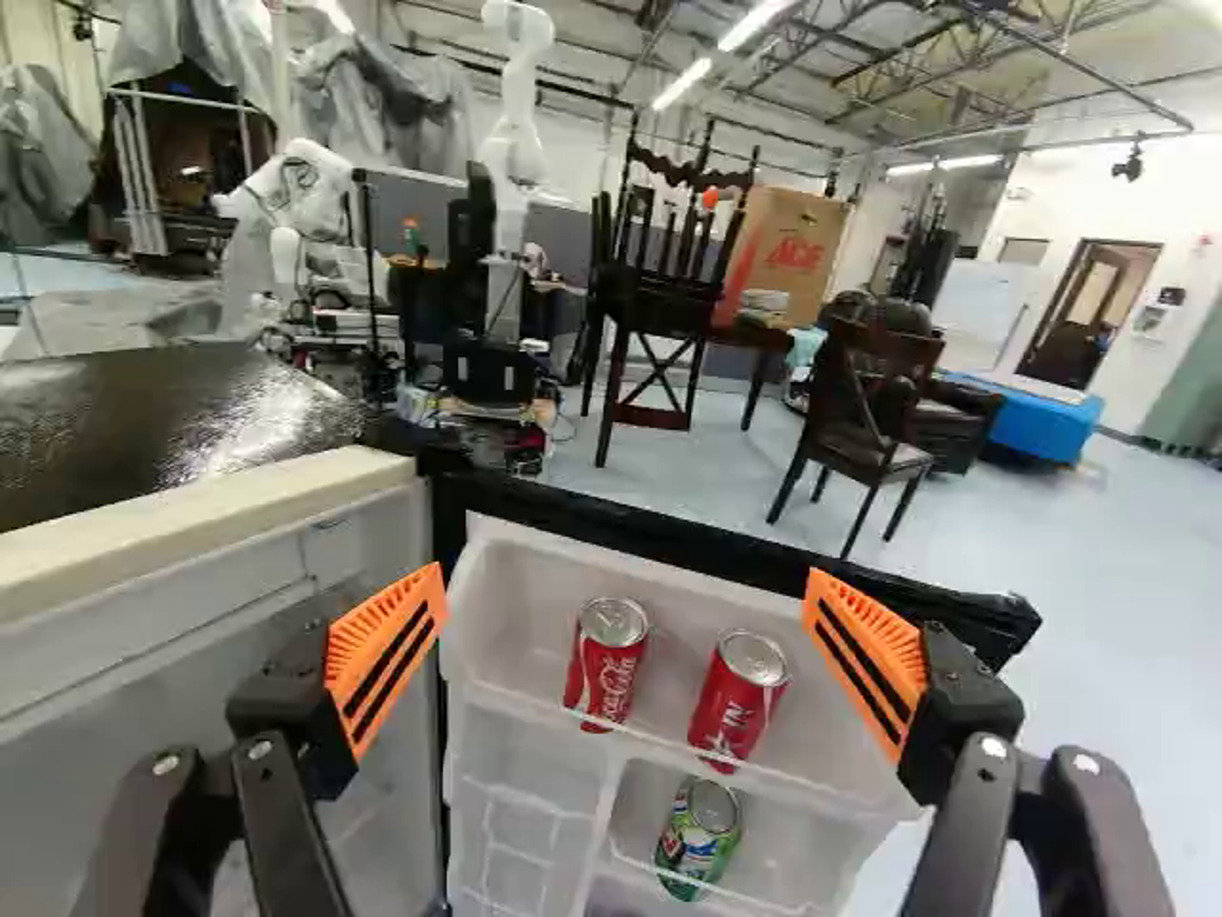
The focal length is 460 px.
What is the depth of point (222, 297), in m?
2.761
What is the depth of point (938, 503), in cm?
262.8
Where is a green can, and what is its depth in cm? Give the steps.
Pixel: (699, 837)
Endpoints: (665, 829), (731, 854)
Span in the image = sqrt((731 - 665)^2 + (854 - 829)^2) = 71 px
Real span: about 6.2 cm
Depth = focal length * real span / span in the image = 460 * 6.2 / 71 = 40.2 cm
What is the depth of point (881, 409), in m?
1.803
